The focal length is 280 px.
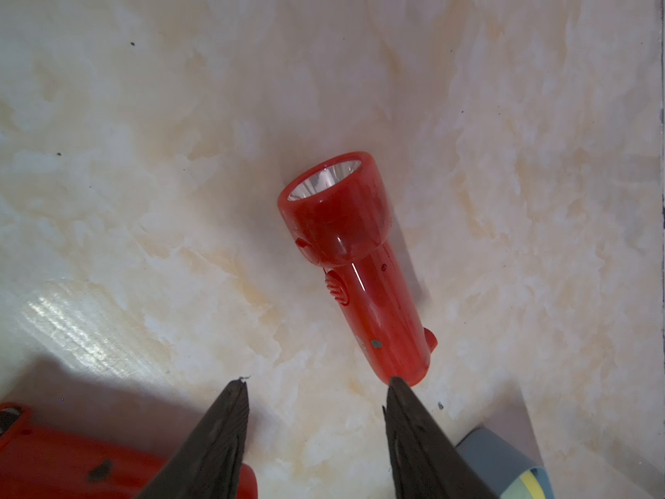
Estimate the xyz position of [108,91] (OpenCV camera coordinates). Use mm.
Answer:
(-87, -57, 100)

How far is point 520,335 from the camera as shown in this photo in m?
0.247

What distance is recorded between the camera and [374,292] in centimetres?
13.2

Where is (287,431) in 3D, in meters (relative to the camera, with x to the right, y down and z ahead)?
(-0.028, 0.104, 0.172)

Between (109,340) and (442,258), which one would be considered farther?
(442,258)

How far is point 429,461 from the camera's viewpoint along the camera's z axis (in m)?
0.065

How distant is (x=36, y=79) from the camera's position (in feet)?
0.297

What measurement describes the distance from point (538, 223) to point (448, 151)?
0.106m

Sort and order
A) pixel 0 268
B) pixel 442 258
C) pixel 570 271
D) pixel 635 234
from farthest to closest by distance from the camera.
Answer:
pixel 635 234
pixel 570 271
pixel 442 258
pixel 0 268

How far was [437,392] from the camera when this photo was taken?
0.221 m

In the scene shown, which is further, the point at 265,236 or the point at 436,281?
the point at 436,281

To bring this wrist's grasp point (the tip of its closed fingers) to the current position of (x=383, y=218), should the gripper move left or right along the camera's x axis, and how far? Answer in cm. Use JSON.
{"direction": "right", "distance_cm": 2.8}

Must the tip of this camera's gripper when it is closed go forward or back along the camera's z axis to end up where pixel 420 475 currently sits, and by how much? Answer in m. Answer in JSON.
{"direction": "back", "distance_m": 0.026}

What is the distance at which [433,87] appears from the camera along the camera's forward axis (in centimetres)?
15.9

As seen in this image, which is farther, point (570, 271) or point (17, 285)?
point (570, 271)

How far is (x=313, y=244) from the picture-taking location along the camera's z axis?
0.110 m

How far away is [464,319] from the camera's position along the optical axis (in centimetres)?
21.5

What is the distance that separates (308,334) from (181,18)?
0.151 m

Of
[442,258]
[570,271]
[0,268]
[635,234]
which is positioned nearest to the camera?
[0,268]

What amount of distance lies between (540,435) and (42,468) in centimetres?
38.5

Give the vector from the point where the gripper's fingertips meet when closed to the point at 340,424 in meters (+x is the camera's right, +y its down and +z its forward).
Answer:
(0.012, 0.061, 0.092)

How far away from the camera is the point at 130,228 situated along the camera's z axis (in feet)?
0.371

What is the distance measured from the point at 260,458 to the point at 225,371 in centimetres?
6.2

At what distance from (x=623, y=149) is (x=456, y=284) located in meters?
0.187

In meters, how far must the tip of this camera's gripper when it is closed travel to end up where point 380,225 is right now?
0.067

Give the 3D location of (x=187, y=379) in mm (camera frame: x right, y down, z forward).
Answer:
(-74, 62, 139)

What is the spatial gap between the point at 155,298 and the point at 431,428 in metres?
0.119
